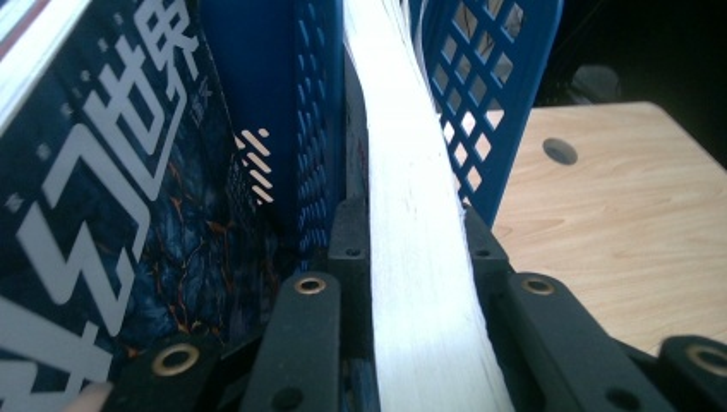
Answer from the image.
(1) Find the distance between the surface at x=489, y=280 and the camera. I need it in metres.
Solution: 0.079 m
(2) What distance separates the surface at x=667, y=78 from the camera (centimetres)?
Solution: 134.4 cm
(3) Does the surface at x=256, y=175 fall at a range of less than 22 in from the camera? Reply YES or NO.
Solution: YES
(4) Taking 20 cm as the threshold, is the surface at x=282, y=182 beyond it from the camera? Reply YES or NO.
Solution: YES
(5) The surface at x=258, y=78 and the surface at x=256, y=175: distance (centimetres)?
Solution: 8.8 cm
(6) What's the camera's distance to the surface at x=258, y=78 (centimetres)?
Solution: 21.3 cm
